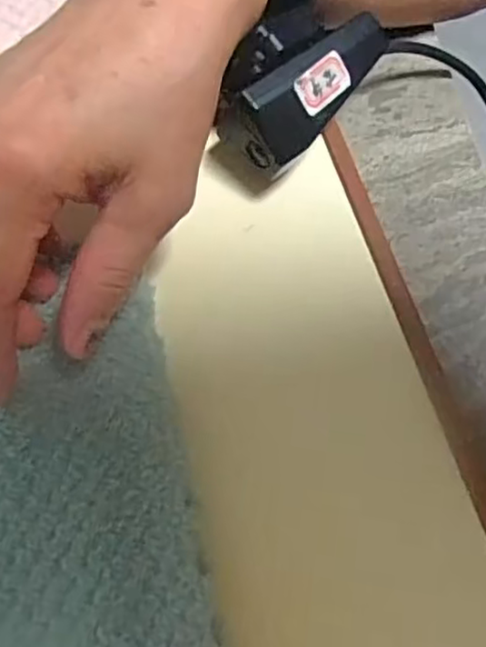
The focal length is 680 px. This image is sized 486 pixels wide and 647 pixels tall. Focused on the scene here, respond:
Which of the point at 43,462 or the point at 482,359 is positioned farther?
the point at 482,359

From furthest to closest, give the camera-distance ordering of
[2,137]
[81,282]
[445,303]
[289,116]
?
[445,303] > [289,116] > [81,282] > [2,137]

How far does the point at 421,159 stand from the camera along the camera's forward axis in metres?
0.283

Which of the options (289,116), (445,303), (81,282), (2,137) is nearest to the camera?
(2,137)

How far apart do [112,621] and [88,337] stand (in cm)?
8.0

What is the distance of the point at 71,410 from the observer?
0.227 m

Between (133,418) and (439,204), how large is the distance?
0.149 meters

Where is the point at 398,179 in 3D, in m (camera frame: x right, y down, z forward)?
(0.065, -0.061, 0.280)

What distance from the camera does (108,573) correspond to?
0.212 metres

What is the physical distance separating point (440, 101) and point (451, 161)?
3.2cm

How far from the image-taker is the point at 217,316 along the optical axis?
243 mm

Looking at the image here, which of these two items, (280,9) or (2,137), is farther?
(280,9)

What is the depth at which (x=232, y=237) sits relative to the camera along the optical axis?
0.828ft

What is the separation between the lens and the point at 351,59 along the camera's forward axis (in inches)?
9.53

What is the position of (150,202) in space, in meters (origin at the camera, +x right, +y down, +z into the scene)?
(-0.027, -0.036, 0.199)

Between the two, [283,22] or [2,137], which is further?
[283,22]

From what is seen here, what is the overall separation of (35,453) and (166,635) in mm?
65

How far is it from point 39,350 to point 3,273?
5.4 cm

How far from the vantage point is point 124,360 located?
0.230 m

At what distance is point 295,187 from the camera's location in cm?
25.9

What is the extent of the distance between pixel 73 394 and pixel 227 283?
0.065 metres

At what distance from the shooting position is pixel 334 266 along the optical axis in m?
0.250

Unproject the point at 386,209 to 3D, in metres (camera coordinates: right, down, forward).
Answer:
(0.059, -0.048, 0.277)
